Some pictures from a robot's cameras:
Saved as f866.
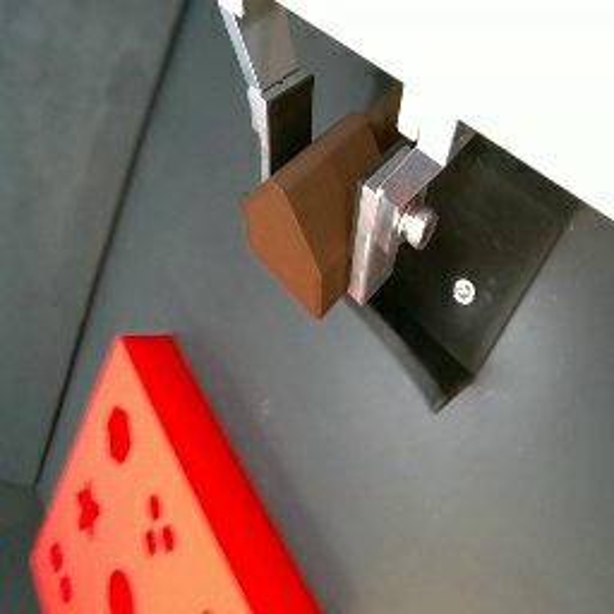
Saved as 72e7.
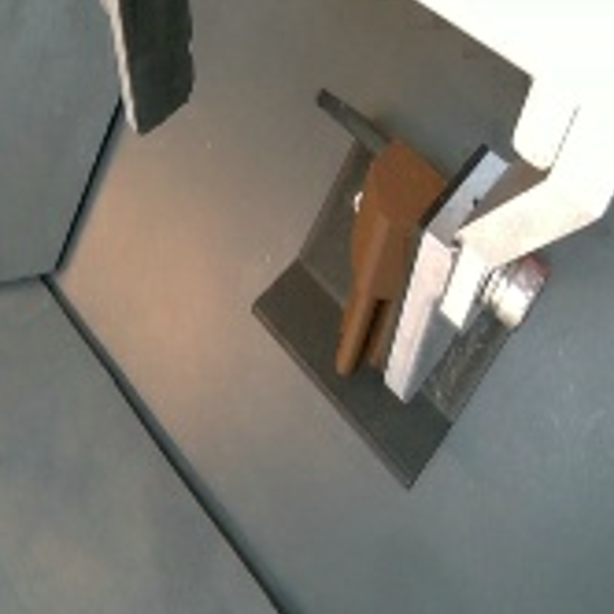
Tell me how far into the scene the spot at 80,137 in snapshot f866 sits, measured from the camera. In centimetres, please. 35.0
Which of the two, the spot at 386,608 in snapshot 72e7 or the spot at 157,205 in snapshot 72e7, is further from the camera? spot at 157,205 in snapshot 72e7
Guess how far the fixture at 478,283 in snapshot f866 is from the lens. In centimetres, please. 19.4
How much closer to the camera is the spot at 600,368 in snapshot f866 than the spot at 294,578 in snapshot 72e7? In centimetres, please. 21.2
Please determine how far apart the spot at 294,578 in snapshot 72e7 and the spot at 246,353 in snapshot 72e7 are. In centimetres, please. 11.8
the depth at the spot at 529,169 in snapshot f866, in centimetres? 17.8
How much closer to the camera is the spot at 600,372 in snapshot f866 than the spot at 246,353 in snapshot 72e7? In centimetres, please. 22.0
